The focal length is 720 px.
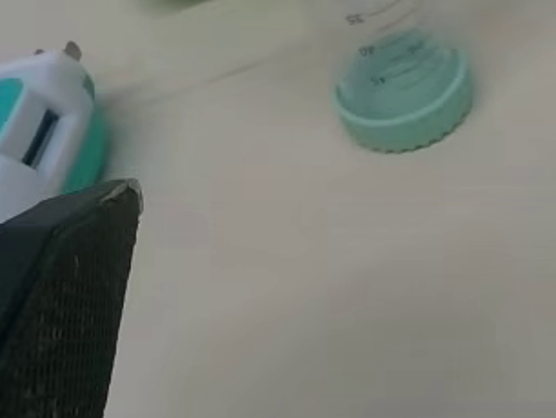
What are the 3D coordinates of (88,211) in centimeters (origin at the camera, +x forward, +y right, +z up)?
(8.6, -2.2, 0.0)

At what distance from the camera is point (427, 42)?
189mm

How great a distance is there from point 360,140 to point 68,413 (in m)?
0.153

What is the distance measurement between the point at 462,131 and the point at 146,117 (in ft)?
0.403

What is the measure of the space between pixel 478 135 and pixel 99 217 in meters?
0.142

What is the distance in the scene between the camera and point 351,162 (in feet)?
0.718

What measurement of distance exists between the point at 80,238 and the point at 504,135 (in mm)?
148

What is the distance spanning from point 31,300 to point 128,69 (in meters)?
0.238

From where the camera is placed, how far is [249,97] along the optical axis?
25.5 cm

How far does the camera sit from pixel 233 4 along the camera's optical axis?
0.294m

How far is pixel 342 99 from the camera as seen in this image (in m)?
0.213

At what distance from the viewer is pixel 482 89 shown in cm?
21.2

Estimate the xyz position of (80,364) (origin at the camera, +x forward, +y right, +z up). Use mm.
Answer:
(81, -21, -17)

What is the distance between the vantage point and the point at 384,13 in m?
0.178

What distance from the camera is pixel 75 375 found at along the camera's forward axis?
0.080 m

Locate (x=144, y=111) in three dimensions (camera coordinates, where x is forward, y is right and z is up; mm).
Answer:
(274, -50, 37)

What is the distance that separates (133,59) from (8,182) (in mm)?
104

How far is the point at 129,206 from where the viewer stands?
0.099 m
